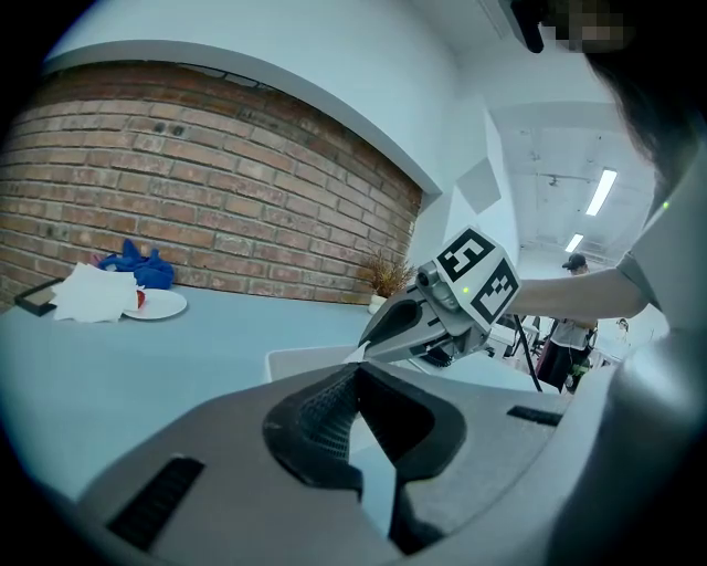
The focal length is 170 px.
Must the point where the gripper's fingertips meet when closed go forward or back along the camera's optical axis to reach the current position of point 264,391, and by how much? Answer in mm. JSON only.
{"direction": "back", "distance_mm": 50}

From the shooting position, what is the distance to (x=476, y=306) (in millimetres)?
129

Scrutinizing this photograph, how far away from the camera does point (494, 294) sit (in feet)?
0.419

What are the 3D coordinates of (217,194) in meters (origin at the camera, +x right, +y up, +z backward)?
(-0.399, 0.255, -0.366)

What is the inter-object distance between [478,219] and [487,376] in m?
1.259

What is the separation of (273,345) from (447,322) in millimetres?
290

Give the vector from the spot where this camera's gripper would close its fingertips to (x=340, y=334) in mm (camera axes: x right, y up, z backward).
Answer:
(-46, -82, -312)

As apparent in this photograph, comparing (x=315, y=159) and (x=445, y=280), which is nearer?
(x=445, y=280)

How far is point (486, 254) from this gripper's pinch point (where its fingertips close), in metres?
0.137

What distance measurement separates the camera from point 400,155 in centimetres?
57.9

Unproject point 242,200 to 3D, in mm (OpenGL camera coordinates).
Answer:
(-338, 245, -414)

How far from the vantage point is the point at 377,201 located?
2.298 ft

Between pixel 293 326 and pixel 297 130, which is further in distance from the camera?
pixel 297 130

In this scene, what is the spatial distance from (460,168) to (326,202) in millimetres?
715

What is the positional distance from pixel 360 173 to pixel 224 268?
0.614 m

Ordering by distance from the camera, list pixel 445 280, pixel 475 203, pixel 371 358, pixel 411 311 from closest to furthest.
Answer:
pixel 445 280, pixel 371 358, pixel 411 311, pixel 475 203

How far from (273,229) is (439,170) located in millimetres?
824

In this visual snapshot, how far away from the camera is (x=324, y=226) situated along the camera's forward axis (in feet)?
1.937

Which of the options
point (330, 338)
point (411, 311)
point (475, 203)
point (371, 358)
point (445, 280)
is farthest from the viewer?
point (475, 203)

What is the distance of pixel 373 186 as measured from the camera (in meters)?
0.671

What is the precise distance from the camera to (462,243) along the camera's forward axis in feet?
0.519

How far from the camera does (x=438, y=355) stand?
1.244 feet

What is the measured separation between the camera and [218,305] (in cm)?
34.6

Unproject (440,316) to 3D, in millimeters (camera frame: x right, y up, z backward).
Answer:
(90, -36, -164)

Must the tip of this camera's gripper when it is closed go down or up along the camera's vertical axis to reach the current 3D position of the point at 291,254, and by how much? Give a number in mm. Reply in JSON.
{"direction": "up", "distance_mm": 148}

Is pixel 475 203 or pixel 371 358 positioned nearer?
pixel 371 358

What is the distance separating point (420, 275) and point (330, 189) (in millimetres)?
530
